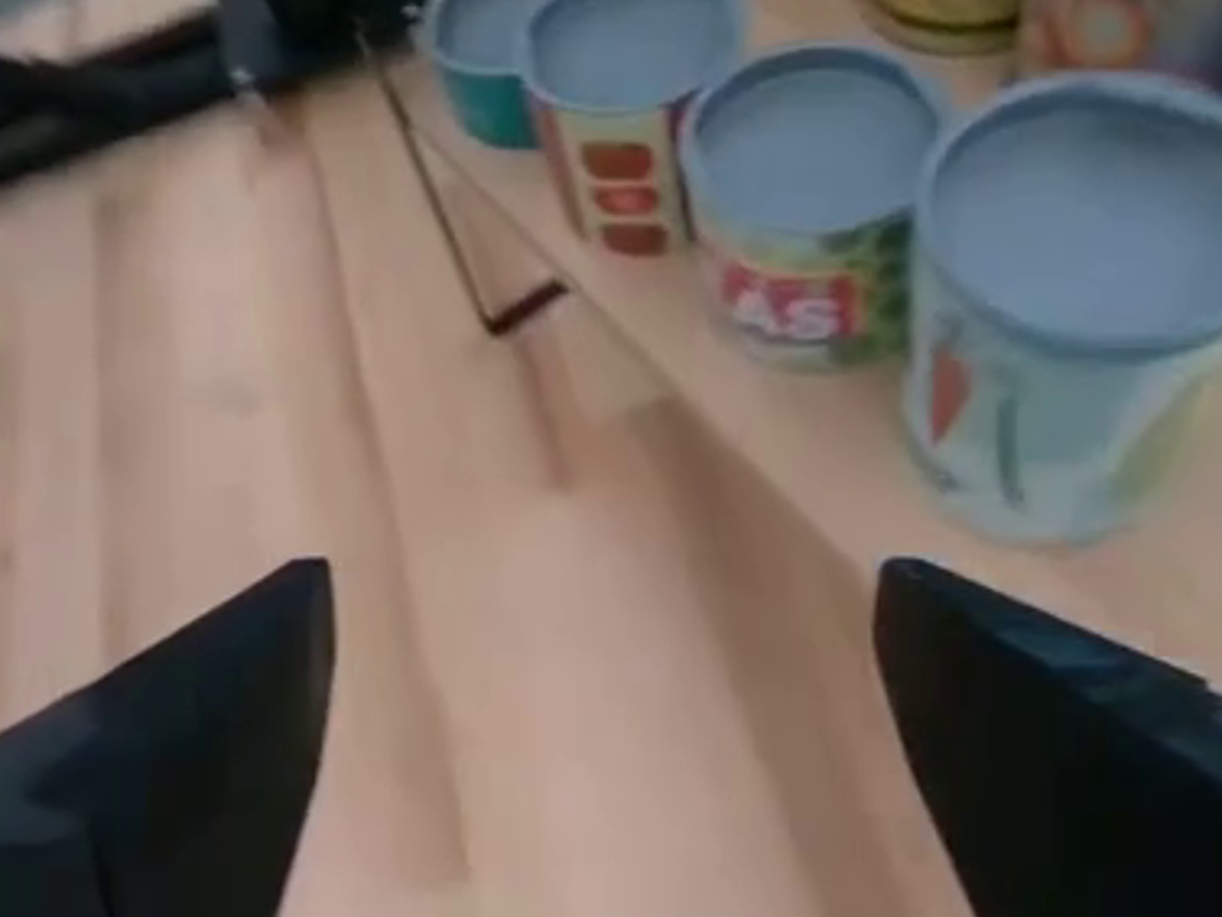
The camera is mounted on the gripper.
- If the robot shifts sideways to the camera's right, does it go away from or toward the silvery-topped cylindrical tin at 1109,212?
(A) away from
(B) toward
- B
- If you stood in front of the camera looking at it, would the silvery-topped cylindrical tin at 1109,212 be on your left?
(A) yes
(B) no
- A
